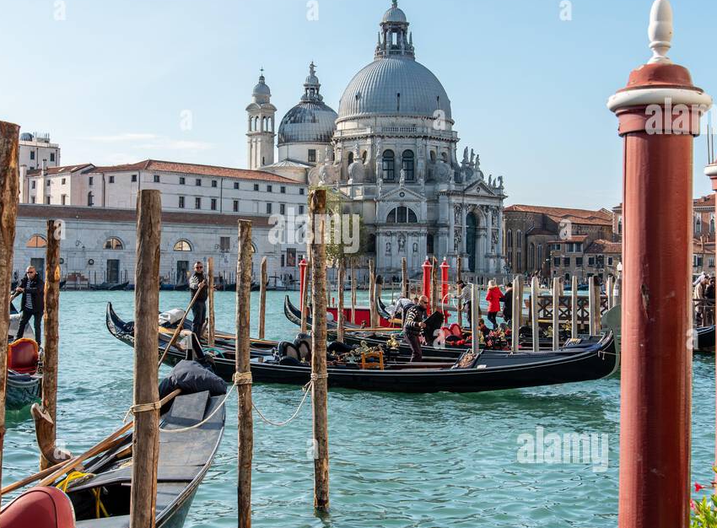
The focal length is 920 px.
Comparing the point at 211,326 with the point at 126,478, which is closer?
the point at 126,478

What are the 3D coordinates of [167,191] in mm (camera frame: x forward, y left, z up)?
(47781, 9991, 3772)

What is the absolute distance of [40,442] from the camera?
5.25 metres

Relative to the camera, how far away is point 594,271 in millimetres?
51536

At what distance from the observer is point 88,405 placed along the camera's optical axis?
10.4m

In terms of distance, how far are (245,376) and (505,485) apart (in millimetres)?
2778

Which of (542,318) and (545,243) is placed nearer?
(542,318)

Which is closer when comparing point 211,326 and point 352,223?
point 211,326

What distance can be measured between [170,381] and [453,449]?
2809 mm

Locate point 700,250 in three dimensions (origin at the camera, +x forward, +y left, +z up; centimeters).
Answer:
(4084, -1484, 57)

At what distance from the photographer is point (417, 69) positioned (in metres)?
53.4

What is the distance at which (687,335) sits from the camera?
2.34 meters

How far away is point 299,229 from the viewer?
5079 cm

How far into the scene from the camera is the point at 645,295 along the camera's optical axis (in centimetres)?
234

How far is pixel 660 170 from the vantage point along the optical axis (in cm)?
235

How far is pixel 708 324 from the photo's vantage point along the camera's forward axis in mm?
17249

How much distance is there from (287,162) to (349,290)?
1313 cm

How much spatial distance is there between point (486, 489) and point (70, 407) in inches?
215

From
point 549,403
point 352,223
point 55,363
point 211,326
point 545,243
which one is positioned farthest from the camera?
point 545,243

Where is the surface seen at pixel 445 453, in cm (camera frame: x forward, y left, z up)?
(808, -76, -165)

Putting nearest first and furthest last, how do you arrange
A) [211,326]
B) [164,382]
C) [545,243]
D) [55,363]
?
[55,363] → [164,382] → [211,326] → [545,243]

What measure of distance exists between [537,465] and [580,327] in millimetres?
12318

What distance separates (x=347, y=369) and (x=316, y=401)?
5564 millimetres
